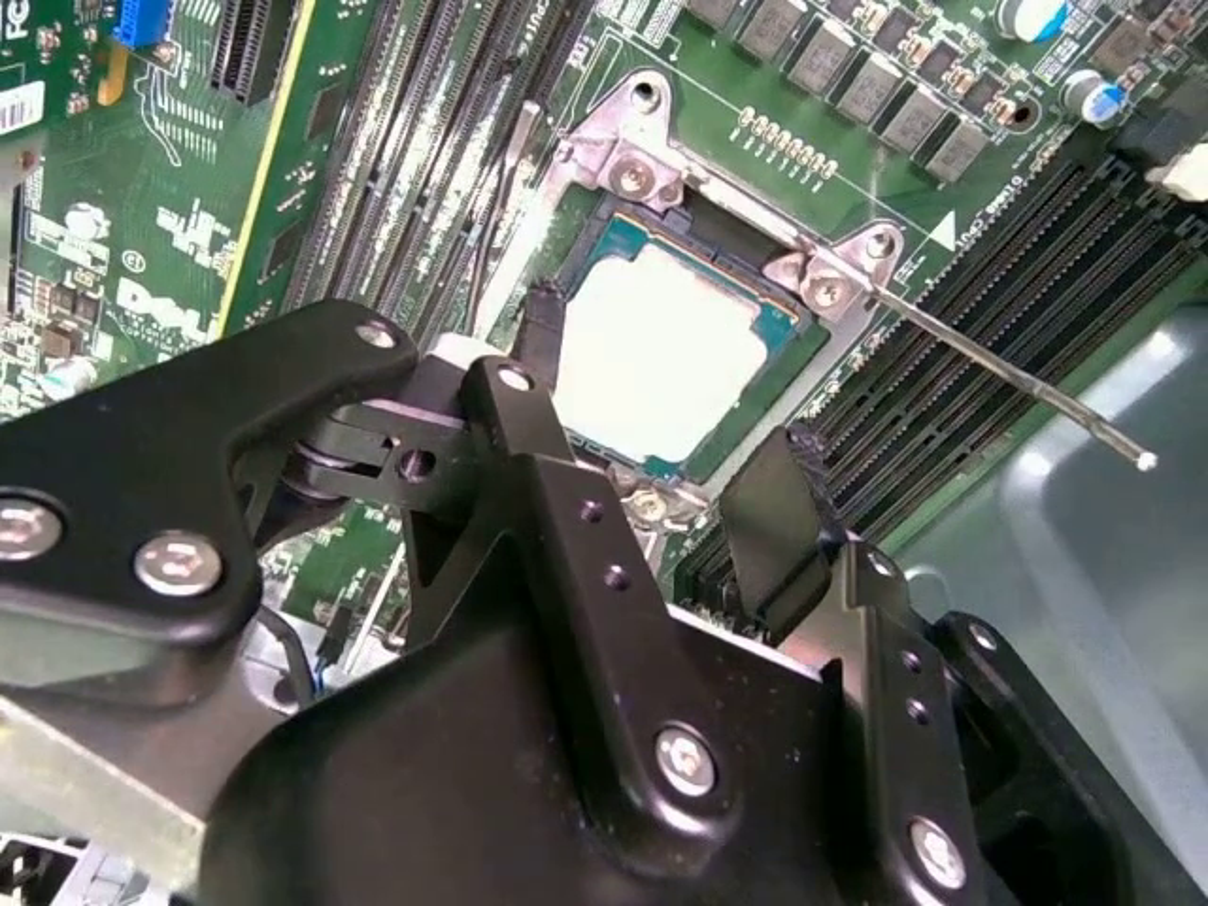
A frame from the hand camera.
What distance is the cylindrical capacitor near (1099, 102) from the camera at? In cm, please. The cylindrical capacitor near (1099, 102) sits 12.6 cm from the camera.
